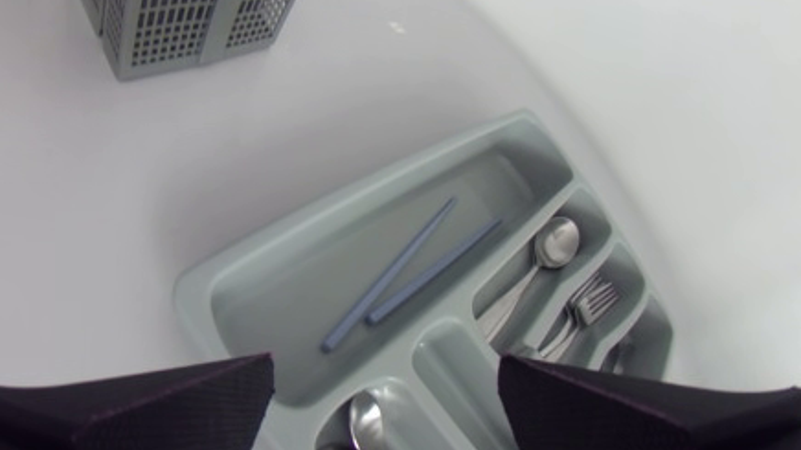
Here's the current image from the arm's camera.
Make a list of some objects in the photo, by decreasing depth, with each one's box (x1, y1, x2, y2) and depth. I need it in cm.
- metal fork: [538, 274, 619, 360]; 36.4 cm
- metal spoon: [478, 217, 581, 342]; 36.3 cm
- blue chopstick: [320, 197, 457, 353]; 26.7 cm

